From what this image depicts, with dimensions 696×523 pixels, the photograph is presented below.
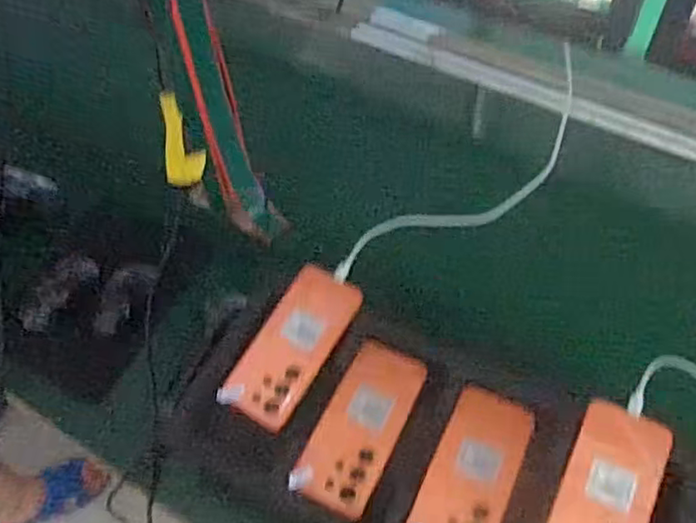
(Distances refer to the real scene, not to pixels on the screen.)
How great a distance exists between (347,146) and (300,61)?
0.621ft

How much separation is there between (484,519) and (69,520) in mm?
1026

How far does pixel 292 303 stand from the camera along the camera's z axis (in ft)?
2.239

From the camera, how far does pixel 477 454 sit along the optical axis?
606 millimetres

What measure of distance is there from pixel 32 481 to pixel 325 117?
3.167 ft

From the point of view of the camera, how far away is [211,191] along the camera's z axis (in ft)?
2.828

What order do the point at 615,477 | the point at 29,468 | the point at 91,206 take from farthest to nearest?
the point at 29,468, the point at 91,206, the point at 615,477

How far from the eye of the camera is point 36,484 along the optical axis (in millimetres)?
1313

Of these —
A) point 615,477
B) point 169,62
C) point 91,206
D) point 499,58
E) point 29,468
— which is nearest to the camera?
point 615,477

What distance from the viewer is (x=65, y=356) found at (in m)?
0.808

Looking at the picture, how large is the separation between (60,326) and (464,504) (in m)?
0.544

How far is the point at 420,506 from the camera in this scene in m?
0.586

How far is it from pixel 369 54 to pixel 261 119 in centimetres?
23.9

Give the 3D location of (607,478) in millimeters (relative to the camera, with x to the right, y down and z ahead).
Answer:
(237, 199, 577)

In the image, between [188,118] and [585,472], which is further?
[188,118]

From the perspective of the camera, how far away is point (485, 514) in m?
0.575

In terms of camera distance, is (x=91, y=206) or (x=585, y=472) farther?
(x=91, y=206)

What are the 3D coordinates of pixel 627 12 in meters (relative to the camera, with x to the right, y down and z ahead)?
(0.174, -0.155, 0.394)

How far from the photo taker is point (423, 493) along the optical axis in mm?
592

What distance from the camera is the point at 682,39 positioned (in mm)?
390

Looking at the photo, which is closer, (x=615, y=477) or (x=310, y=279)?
(x=615, y=477)

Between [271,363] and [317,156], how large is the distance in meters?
0.432

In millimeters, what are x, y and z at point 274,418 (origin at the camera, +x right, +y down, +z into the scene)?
(-74, 157, 631)
